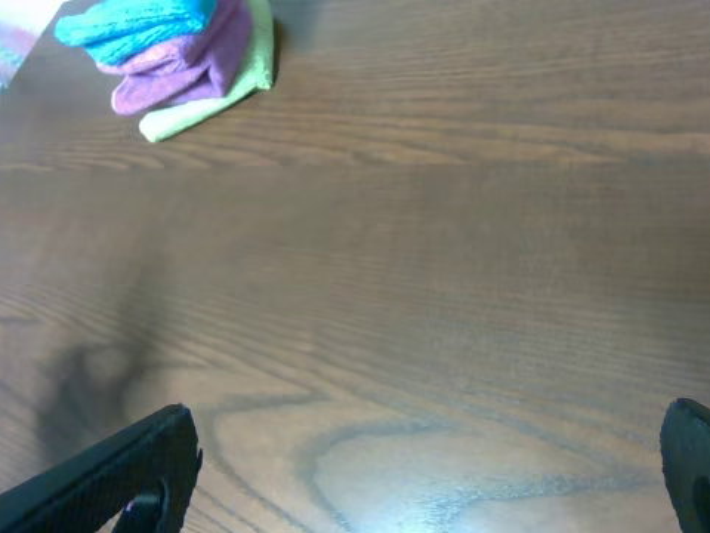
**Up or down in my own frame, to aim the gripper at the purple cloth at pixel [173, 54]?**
Up.

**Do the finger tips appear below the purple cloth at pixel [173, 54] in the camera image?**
Yes.

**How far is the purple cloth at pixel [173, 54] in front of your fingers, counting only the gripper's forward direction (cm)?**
37.8 cm.

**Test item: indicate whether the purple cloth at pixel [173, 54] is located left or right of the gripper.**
Left.

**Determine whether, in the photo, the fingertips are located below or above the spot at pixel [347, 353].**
Below.

